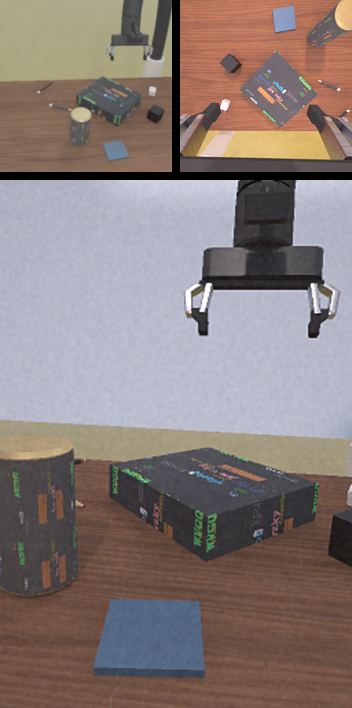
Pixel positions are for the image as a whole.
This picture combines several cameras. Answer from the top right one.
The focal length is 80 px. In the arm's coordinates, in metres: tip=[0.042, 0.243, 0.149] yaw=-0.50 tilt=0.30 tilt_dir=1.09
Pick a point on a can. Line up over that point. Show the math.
Can: pixel (338, 22)
Spot straight below the gripper: (264, 86)
Error right in the image ≈ 0.151 m
Error up in the image ≈ 0.152 m
Image right, in the arm's axes = (cos(yaw), sin(yaw)) = (cos(-0.50), sin(-0.50)) = (0.878, -0.479)
Image up, in the arm's axes = (-sin(yaw), cos(yaw)) = (0.479, 0.878)
Move = error right × image right + error up × image up = 0.151 × (0.878, -0.479) + 0.152 × (0.479, 0.878) = (0.205, 0.061) m
Target = tip + move = (0.042, 0.243) + (0.205, 0.061) = (0.247, 0.304) m
Distance to move = √(0.205² + 0.061²) = 0.214 m
Lined up to begin with (within 0.02 m)? 0.214 ≥ 0.02, so no
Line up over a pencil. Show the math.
Pencil: pixel (328, 85)
Spot straight below the gripper: (264, 86)
Error right in the image ≈ 0.236 m
Error up in the image ≈ 0.006 m
Image right, in the arm's axes = (cos(yaw), sin(yaw)) = (cos(-0.50), sin(-0.50)) = (0.878, -0.479)
Image up, in the arm's axes = (-sin(yaw), cos(yaw)) = (0.479, 0.878)
Move = error right × image right + error up × image up = 0.236 × (0.878, -0.479) + 0.006 × (0.479, 0.878) = (0.210, -0.108) m
Target = tip + move = (0.042, 0.243) + (0.210, -0.108) = (0.252, 0.135) m
Distance to move = √(0.210² + (-0.108)²) = 0.236 m
Lined up to begin with (within 0.02 m)? 0.236 ≥ 0.02, so no
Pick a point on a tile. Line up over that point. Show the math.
Tile: pixel (284, 19)
Spot straight below the gripper: (264, 86)
Error right in the image ≈ 0.062 m
Error up in the image ≈ 0.223 m
Image right, in the arm's axes = (cos(yaw), sin(yaw)) = (cos(-0.50), sin(-0.50)) = (0.878, -0.479)
Image up, in the arm's axes = (-sin(yaw), cos(yaw)) = (0.479, 0.878)
Move = error right × image right + error up × image up = 0.062 × (0.878, -0.479) + 0.223 × (0.479, 0.878) = (0.161, 0.166) m
Target = tip + move = (0.042, 0.243) + (0.161, 0.166) = (0.203, 0.409) m
Distance to move = √(0.161² + 0.166²) = 0.231 m
Lined up to begin with (within 0.02 m)? 0.231 ≥ 0.02, so no
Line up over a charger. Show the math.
Charger: pixel (225, 105)
Spot straight below the gripper: (264, 86)
Error right in the image ≈ -0.144 m
Error up in the image ≈ -0.076 m
Image right, in the arm's axes = (cos(yaw), sin(yaw)) = (cos(-0.50), sin(-0.50)) = (0.878, -0.479)
Image up, in the arm's axes = (-sin(yaw), cos(yaw)) = (0.479, 0.878)
Move = error right × image right + error up × image up = -0.144 × (0.878, -0.479) + (-0.076) × (0.479, 0.878) = (-0.163, 0.002) m
Target = tip + move = (0.042, 0.243) + (-0.163, 0.002) = (-0.121, 0.245) m
Distance to move = √((-0.163)² + 0.002²) = 0.163 m
Lined up to begin with (within 0.02 m)? 0.163 ≥ 0.02, so no
